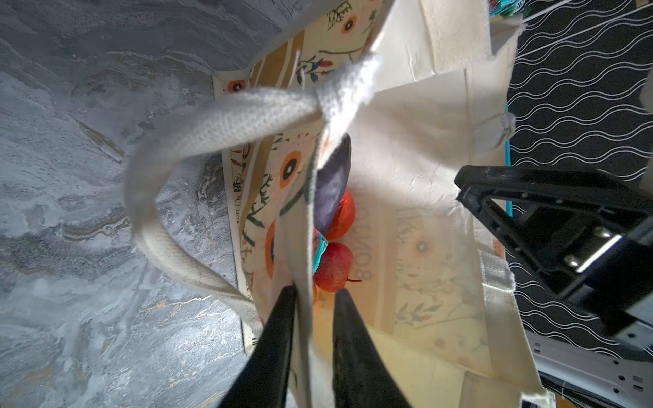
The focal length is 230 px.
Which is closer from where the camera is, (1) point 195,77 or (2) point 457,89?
(2) point 457,89

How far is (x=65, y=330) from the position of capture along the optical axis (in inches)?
8.71

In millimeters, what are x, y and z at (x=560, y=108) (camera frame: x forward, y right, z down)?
(558, 588, -190)

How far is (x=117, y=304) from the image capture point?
24.4 centimetres

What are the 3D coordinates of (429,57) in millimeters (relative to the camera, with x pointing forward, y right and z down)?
(126, 60, -69)

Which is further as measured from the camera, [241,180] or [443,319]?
[241,180]

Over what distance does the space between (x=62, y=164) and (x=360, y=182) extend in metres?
0.326

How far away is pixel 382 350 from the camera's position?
8.35 inches

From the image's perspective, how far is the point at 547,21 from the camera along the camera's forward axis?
1.829ft

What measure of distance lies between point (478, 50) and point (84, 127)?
0.344 metres

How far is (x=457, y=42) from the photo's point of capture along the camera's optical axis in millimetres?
114

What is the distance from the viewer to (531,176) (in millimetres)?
157

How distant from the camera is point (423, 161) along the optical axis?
0.881ft

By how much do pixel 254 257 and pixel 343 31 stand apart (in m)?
0.149

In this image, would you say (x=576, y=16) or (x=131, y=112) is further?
(x=576, y=16)

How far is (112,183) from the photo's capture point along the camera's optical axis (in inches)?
9.65

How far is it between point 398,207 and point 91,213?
34.8cm
